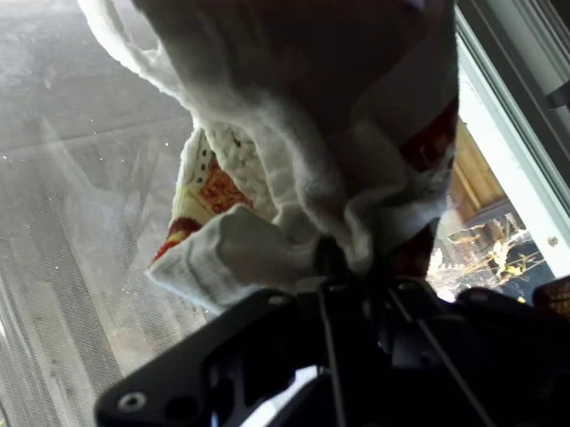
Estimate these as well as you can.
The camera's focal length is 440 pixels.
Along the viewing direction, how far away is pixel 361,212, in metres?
about 0.145 m

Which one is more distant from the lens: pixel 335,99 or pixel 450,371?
pixel 335,99

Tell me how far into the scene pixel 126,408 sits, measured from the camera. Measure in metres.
about 0.081 m

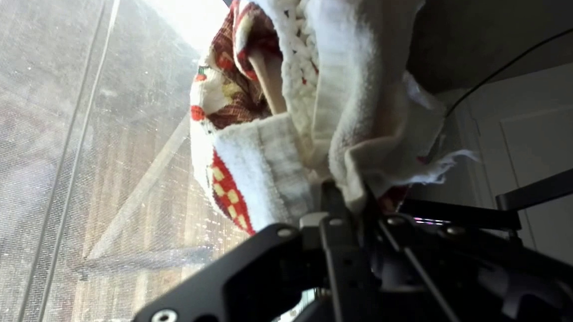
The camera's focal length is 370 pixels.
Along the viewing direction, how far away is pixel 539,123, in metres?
about 2.108 m

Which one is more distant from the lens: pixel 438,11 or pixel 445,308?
pixel 438,11

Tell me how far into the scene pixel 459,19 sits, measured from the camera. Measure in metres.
about 1.752 m

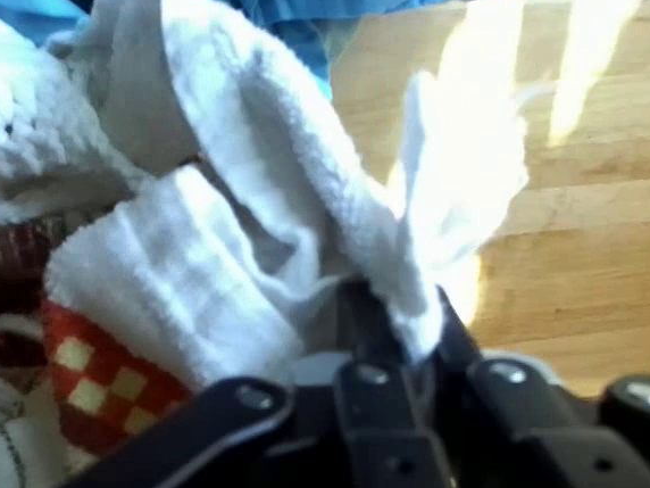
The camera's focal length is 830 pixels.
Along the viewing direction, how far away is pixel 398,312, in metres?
about 0.153 m

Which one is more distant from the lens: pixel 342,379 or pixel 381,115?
pixel 381,115

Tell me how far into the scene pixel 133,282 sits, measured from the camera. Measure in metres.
about 0.160 m

